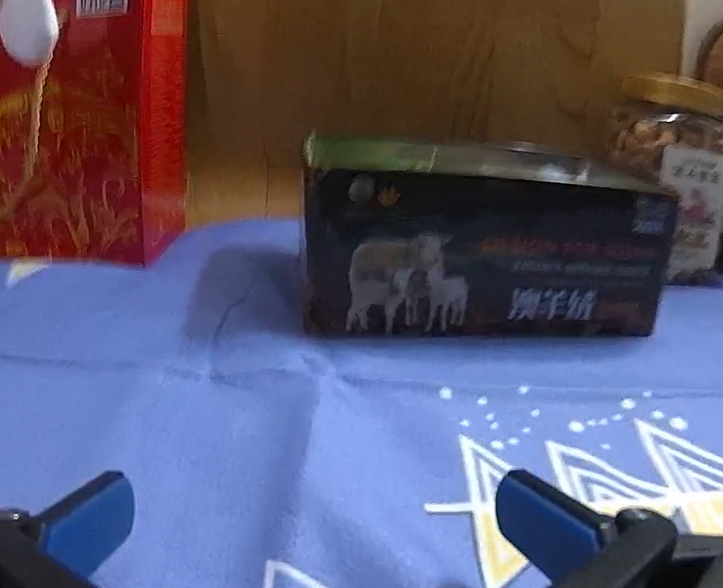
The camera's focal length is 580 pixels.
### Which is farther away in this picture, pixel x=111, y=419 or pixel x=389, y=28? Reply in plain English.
The farther one is pixel x=389, y=28.

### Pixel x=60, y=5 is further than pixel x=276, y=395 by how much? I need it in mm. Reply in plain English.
Pixel x=60, y=5 is farther by 58 millimeters.

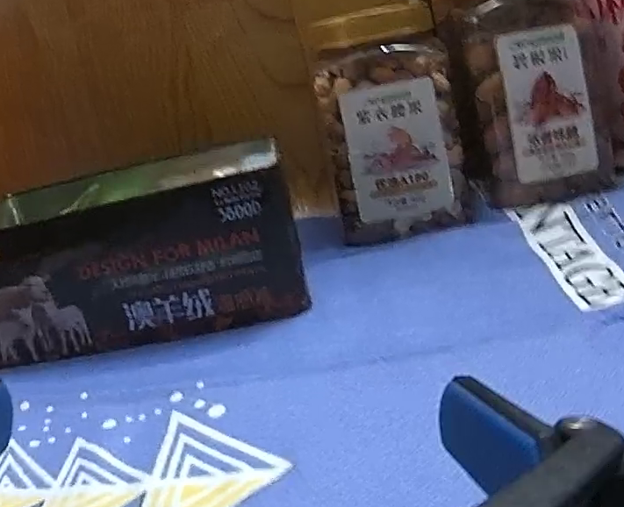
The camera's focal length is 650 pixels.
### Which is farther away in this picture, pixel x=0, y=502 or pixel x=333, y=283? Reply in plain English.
The farther one is pixel x=333, y=283.

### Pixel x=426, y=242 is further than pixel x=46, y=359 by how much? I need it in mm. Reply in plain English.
Pixel x=426, y=242 is farther by 53 millimeters.

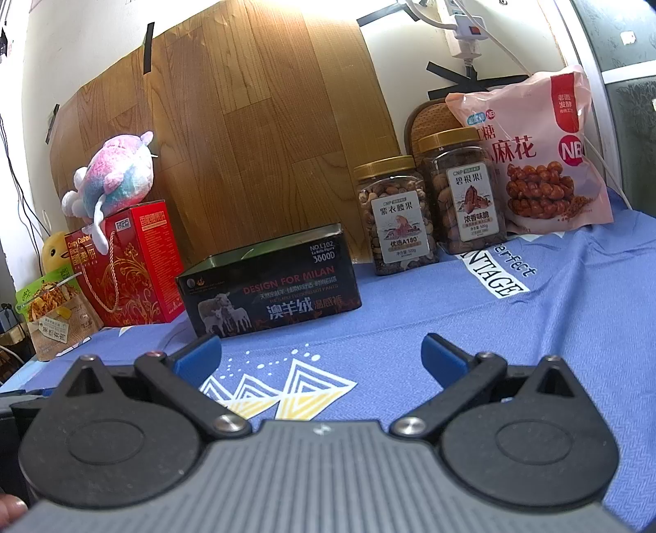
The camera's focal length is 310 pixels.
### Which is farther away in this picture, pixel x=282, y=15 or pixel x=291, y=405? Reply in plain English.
The farther one is pixel x=282, y=15.

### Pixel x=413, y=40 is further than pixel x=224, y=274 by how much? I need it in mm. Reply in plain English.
Pixel x=413, y=40 is farther by 75 millimeters.

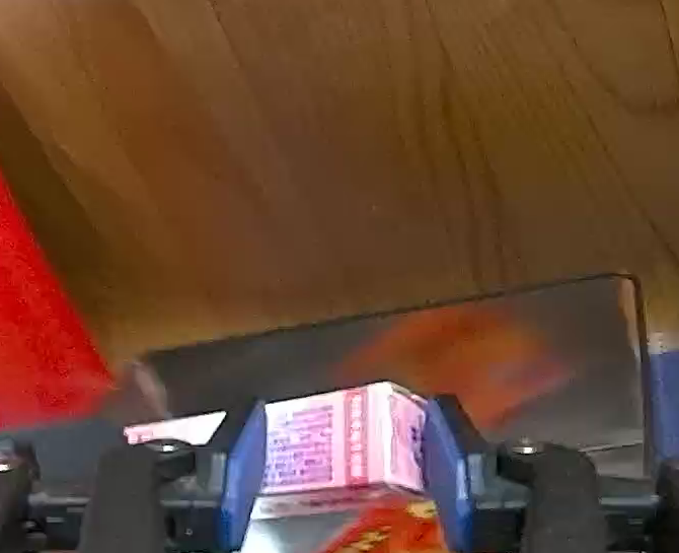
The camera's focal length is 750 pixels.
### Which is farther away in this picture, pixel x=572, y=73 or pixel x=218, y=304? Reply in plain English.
The farther one is pixel x=218, y=304.

